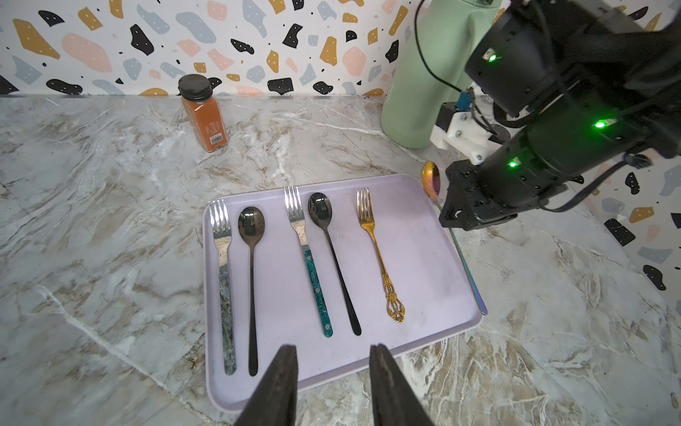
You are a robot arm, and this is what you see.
Q1. What's nearer the fingertips, the lilac tray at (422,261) or the teal handle at (317,293)? Answer in a sentence.
A1. Closer one's the teal handle.

Q2. How much further along its pointing direction must the tool tip go to reach the level of the gold fork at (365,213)? [cm] No need to be exact. Tell me briefly.
A2. 30 centimetres or so.

Q3. Would the black spoon at (252,220) remain out ahead of the end effector after it moves 60 centimetres forward?
A3. No.

Q4. What lateral correction lines the TCP up with the black spoon at (252,220)? [cm] No need to be exact. Tell me briefly.
A4. Estimate: 12 centimetres to the left.

